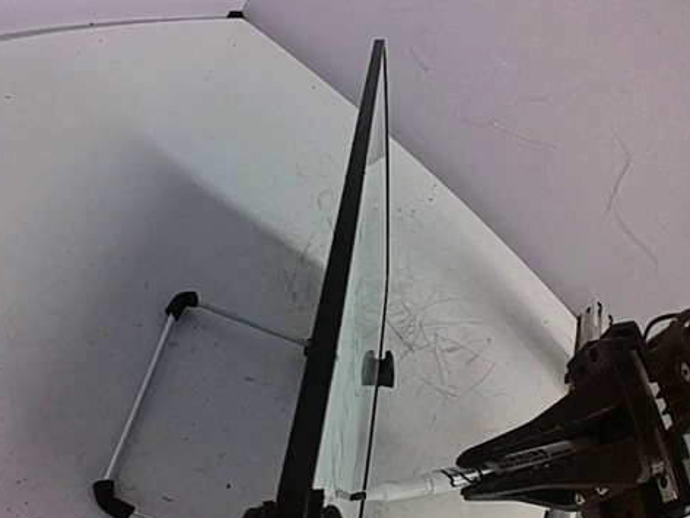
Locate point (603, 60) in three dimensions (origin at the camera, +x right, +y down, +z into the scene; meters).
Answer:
(0.355, -0.267, 0.580)

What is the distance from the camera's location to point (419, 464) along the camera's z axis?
353mm

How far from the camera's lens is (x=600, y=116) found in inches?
24.00

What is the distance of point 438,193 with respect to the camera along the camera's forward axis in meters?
0.681

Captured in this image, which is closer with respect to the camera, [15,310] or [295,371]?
[15,310]

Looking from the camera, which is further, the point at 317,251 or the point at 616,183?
the point at 616,183

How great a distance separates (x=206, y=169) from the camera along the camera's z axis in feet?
1.439

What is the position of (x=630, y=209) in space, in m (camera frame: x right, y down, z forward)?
(0.411, -0.072, 0.632)

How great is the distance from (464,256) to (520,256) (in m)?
0.181

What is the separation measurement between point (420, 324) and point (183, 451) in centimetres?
26.6

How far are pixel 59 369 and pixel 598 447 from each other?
28.3 cm

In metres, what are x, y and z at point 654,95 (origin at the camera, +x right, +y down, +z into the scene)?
(0.423, -0.220, 0.563)

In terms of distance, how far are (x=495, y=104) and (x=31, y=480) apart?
69.2 cm

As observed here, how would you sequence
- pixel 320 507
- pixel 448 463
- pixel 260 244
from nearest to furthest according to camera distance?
pixel 320 507 → pixel 448 463 → pixel 260 244

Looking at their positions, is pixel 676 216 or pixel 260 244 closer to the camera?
pixel 260 244

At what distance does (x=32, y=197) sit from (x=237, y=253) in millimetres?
167

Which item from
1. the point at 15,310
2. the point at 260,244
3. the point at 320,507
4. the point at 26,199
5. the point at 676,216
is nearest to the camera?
the point at 320,507

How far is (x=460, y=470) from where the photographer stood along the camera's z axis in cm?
20.1

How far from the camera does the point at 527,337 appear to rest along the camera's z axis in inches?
22.17

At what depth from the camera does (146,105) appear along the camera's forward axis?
45.3 cm

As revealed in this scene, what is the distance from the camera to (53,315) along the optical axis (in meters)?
0.265

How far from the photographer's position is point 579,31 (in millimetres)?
580

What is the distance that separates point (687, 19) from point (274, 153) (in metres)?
0.572
